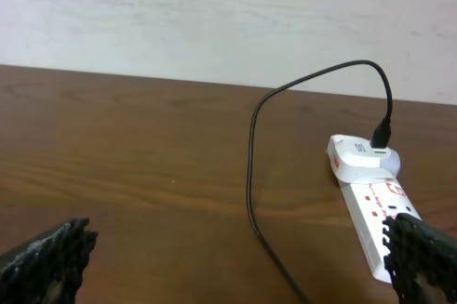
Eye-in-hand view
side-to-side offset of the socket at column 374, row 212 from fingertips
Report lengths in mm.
right 138
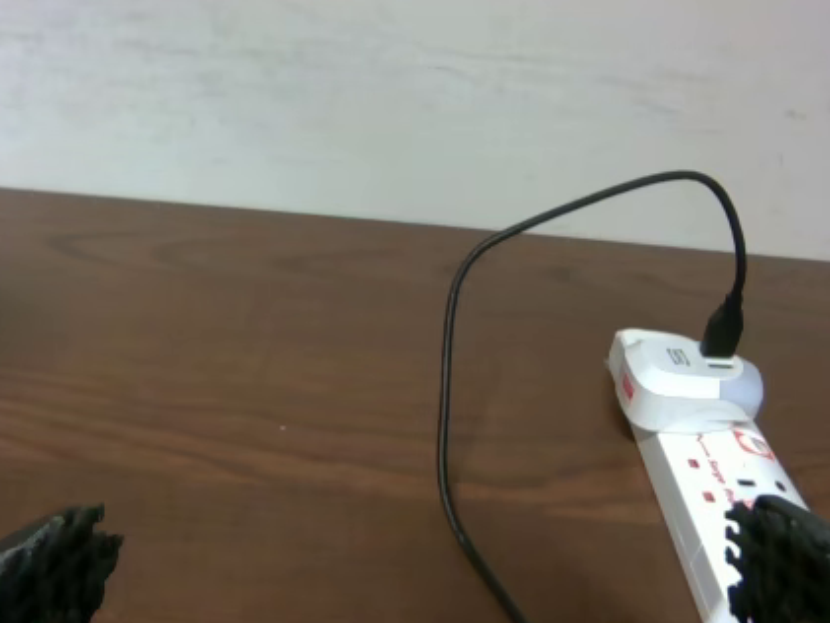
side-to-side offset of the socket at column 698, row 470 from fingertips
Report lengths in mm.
right 139
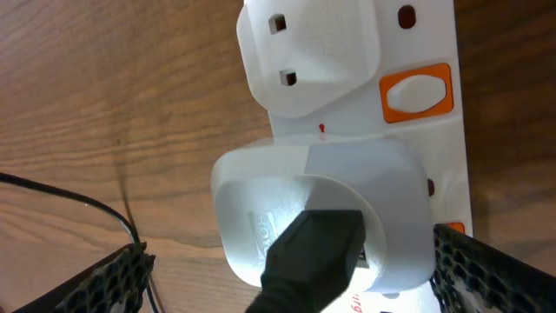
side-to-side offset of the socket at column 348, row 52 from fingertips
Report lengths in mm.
right 23
